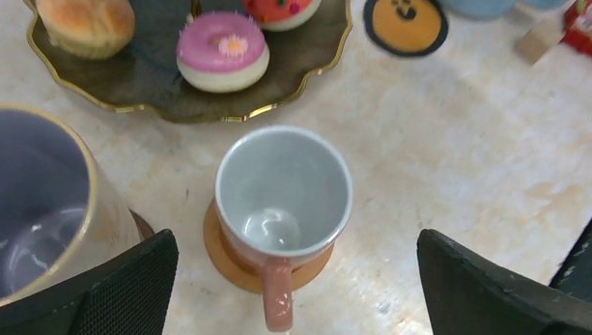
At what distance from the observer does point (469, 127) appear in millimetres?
353

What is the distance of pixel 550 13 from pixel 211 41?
1.156ft

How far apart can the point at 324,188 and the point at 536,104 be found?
0.25 m

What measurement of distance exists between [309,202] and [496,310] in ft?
0.55

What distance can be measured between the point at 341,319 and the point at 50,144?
0.20m

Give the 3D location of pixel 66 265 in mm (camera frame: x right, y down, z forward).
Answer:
(-84, 36, 149)

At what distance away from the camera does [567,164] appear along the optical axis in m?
0.35

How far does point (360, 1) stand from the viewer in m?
0.40

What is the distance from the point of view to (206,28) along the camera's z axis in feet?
1.01

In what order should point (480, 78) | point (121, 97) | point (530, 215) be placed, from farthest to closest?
1. point (480, 78)
2. point (530, 215)
3. point (121, 97)

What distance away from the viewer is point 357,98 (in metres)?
0.35

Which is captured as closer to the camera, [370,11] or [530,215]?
[530,215]

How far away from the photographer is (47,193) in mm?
235

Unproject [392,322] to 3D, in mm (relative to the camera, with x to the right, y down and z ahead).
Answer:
(64, 103, 272)

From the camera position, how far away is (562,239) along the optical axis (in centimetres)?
31.6

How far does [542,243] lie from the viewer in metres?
0.31

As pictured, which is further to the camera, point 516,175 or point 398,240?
point 516,175

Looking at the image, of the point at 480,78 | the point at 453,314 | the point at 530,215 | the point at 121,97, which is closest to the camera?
the point at 453,314

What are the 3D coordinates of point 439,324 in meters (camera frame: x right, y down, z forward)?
(0.044, 0.048, 0.125)

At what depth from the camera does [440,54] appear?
0.39 metres

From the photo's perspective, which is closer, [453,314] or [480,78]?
[453,314]

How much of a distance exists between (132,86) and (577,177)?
14.26 inches

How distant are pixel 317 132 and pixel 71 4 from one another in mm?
193
